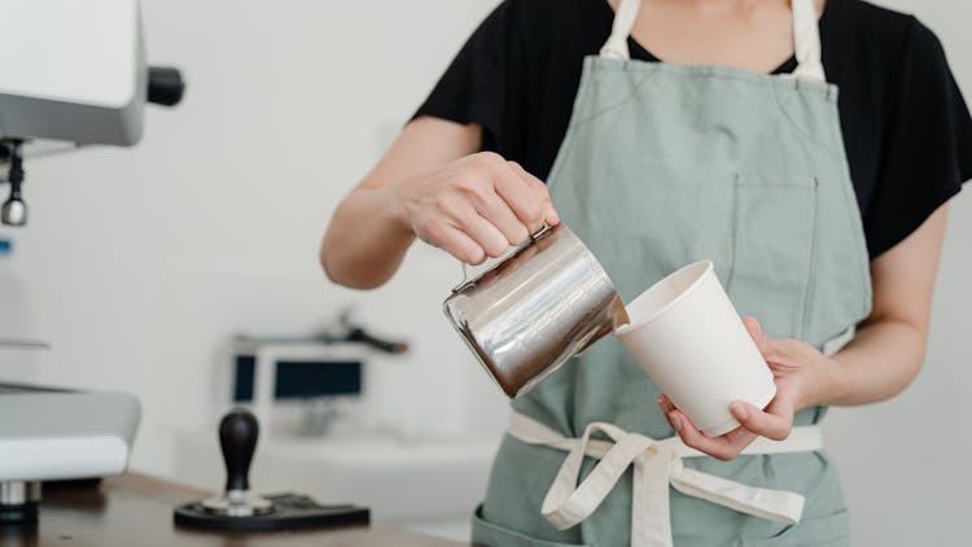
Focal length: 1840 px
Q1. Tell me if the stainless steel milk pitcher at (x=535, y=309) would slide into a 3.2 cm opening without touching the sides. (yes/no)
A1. No

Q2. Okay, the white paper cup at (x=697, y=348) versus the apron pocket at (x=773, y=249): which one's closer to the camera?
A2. The white paper cup

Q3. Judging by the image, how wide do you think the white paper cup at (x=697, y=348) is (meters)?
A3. Approximately 0.074 m

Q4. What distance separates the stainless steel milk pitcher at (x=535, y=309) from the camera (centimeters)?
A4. Approximately 122.1 cm

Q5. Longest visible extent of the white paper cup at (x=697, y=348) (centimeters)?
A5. Approximately 11.3 cm

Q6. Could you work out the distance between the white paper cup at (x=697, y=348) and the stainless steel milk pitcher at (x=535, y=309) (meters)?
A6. Approximately 0.118 m

